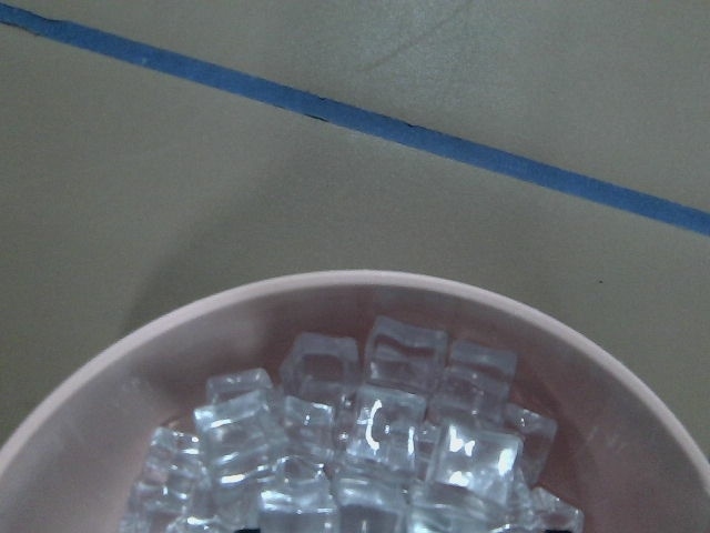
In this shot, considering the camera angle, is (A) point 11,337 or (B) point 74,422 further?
(A) point 11,337

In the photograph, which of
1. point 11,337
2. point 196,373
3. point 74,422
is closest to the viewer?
point 74,422

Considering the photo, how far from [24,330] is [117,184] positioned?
0.071 meters

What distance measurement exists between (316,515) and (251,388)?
0.147 feet

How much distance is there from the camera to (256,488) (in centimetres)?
16.0

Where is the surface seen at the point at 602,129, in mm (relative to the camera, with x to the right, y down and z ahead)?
(111, -61, 230)

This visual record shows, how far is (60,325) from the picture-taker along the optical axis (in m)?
0.214

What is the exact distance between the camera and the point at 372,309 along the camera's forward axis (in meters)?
0.149

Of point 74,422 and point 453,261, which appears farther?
point 453,261

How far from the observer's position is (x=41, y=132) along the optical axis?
21.8 cm

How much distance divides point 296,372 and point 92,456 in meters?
0.065

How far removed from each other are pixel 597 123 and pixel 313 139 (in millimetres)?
127

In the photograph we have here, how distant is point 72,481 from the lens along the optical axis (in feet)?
0.474

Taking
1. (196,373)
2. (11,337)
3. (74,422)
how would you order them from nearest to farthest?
(74,422) < (196,373) < (11,337)

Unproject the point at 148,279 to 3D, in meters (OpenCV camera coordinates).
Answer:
(-0.088, 0.006, 0.217)

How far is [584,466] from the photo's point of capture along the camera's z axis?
0.169 m

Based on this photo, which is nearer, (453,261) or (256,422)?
(256,422)

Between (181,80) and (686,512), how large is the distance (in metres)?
0.235

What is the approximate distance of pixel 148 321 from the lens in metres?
0.216

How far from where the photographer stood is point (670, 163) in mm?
231

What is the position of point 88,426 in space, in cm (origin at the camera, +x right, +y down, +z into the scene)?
(-7.0, 4.3, 13.4)

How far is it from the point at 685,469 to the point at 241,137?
194 mm

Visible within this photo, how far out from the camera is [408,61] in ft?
0.747
